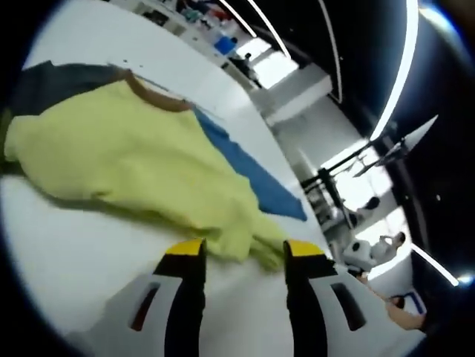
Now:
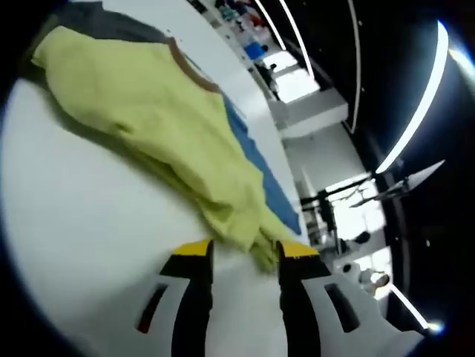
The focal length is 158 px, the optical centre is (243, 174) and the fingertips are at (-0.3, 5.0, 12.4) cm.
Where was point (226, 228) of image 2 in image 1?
[219, 248]
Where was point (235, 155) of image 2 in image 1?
[217, 173]
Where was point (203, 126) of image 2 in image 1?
[177, 155]
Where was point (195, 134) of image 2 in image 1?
[170, 168]
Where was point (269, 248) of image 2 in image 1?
[268, 252]
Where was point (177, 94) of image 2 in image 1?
[144, 131]
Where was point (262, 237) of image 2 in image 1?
[258, 243]
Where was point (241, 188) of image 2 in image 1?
[228, 205]
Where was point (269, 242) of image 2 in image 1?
[268, 246]
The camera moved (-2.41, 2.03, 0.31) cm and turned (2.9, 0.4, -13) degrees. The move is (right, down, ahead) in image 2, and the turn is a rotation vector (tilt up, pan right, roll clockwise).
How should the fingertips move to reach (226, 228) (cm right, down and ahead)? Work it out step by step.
Match in image 1: (219, 248)
Lens distortion: too large to triangulate
Depth ~ 13.0 cm
Right of the camera ~ -1.5 cm
Down from the camera ~ 4.7 cm
Offset = (right, down, depth) - fingertips = (-1.5, 4.7, 13.0) - (-0.3, 5.0, 12.4) = (-1.2, -0.3, 0.6) cm
Between the fingers? maybe
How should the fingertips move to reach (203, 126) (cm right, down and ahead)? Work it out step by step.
Match in image 1: (177, 155)
Lens distortion: too large to triangulate
Depth ~ 15.1 cm
Right of the camera ~ -4.0 cm
Down from the camera ~ -4.9 cm
Offset = (right, down, depth) - fingertips = (-4.0, -4.9, 15.1) - (-0.3, 5.0, 12.4) = (-3.7, -9.9, 2.7) cm
Between the fingers? no
